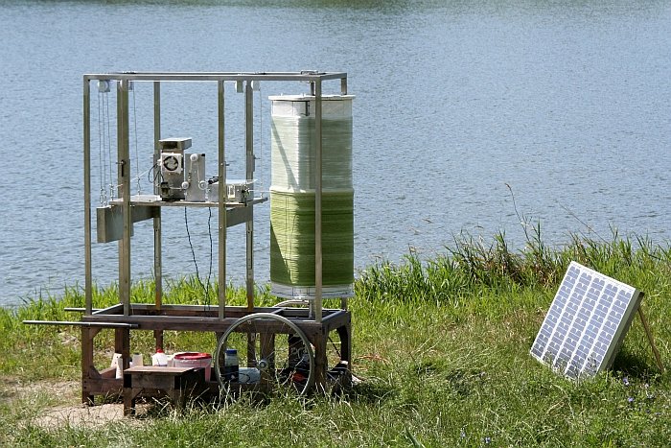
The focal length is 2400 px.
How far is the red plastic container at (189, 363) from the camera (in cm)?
1365.5
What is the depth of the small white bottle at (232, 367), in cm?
1352.0
